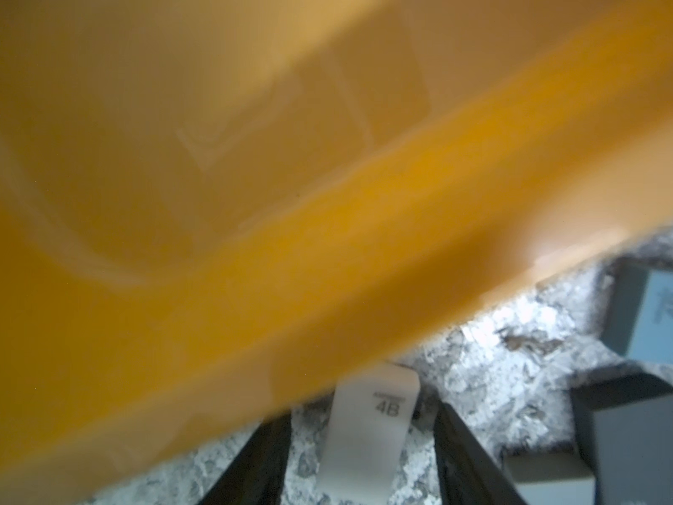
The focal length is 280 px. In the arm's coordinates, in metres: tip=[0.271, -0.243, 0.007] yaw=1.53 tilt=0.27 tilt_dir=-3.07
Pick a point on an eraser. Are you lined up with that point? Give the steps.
Eraser: at (359, 446)
Going straight down, the gripper lands at: (356, 417)
Gap right in the picture ≈ 0.001 m
Gap up in the picture ≈ -0.003 m
Picture right, in the arm's axes = (cos(yaw), sin(yaw)) = (cos(1.53), sin(1.53)) = (0.041, 0.999)
Picture up, in the arm's axes = (-sin(yaw), cos(yaw)) = (-0.999, 0.041)
Move = gap right · picture right + gap up · picture up = 0.001 · (0.041, 0.999) + (-0.003) · (-0.999, 0.041) = (0.003, 0.001) m
Target = tip + move = (0.271, -0.243) + (0.003, 0.001) = (0.274, -0.242) m
Length of the move = √(0.003² + 0.001²) = 0.003 m
Lined up (within 0.02 m)? 0.003 < 0.02, so yes
